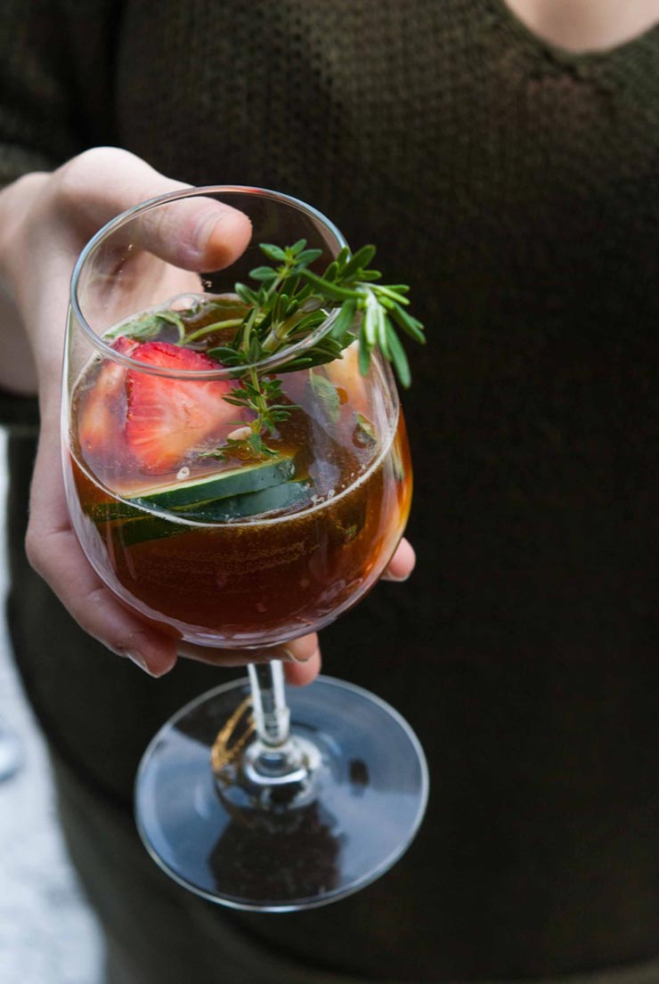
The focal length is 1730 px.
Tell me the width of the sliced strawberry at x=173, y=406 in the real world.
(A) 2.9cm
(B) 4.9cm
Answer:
A
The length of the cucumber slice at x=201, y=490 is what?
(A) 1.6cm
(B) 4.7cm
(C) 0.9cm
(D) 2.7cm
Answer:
B
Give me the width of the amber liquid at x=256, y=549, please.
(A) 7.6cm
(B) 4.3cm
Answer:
A
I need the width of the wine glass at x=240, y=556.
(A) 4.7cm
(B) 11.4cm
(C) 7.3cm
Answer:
C
